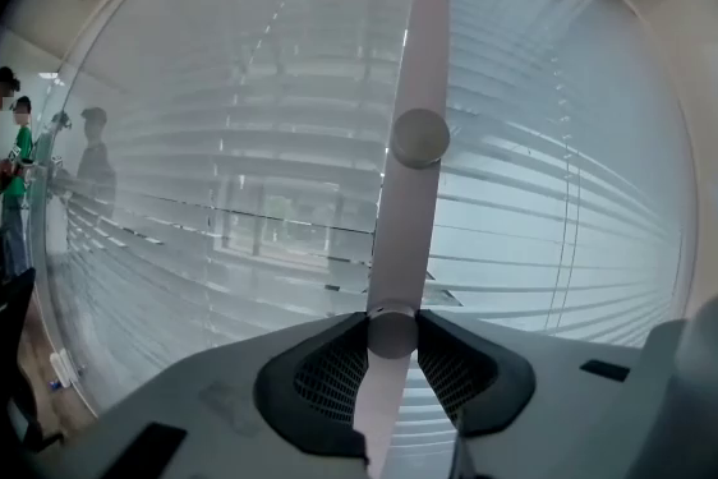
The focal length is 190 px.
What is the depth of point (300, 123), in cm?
14.4
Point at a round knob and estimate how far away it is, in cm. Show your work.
Pixel: (419, 137)
Edges: (392, 134), (448, 143)
Apparent size = √((448 - 392)² + (143 - 134)²) = 57 px
True size ≈ 2.9 cm
Distance from the camera = focal length · true size / apparent size = 190 · 2.9 / 57 = 9.7 cm
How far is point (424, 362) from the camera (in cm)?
9.1
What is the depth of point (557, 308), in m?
0.166
